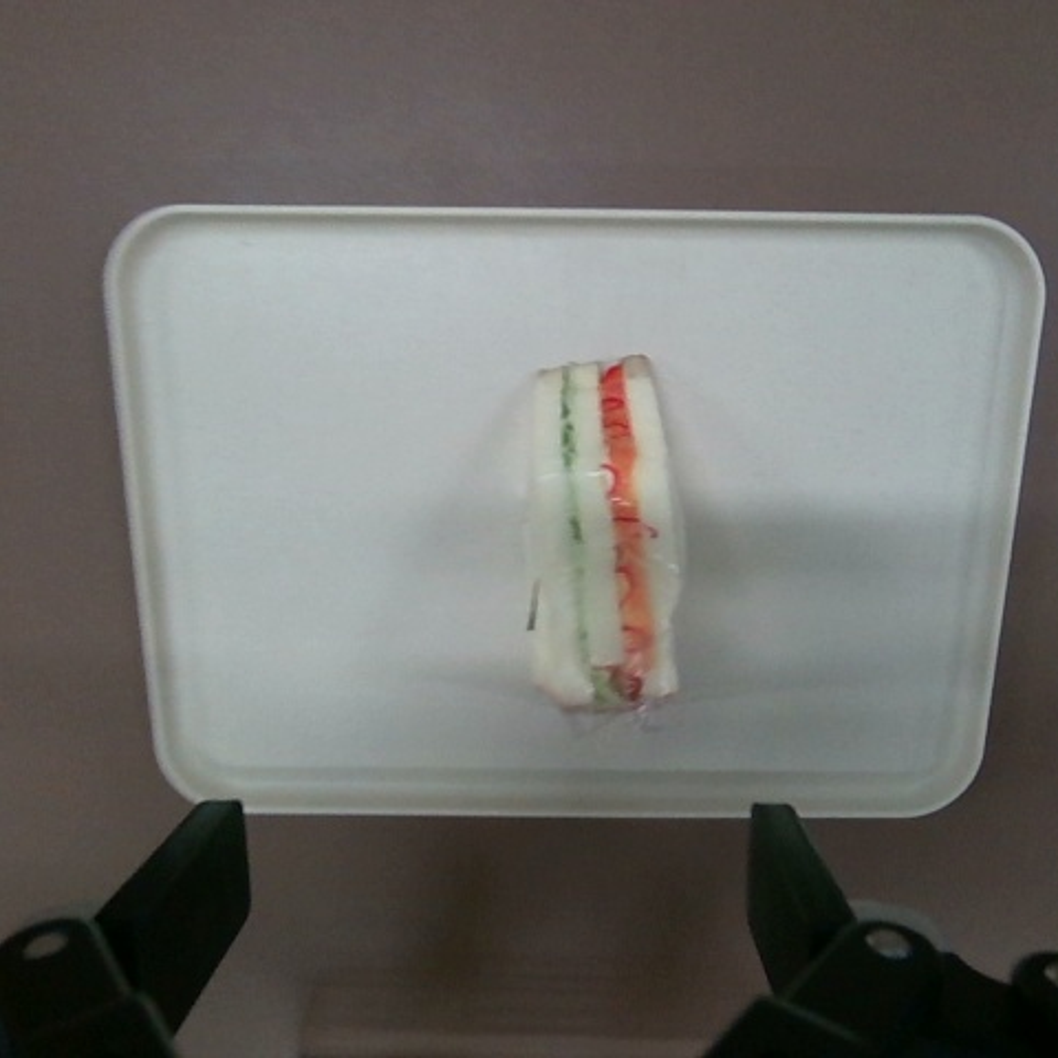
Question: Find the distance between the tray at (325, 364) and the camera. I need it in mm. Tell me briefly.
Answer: Relative to the camera, the tray at (325, 364) sits at a depth of 358 millimeters.

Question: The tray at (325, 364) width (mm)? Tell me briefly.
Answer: The true width of the tray at (325, 364) is 269 millimeters.

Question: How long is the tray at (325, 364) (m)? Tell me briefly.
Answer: At full length, the tray at (325, 364) measures close to 0.386 meters.

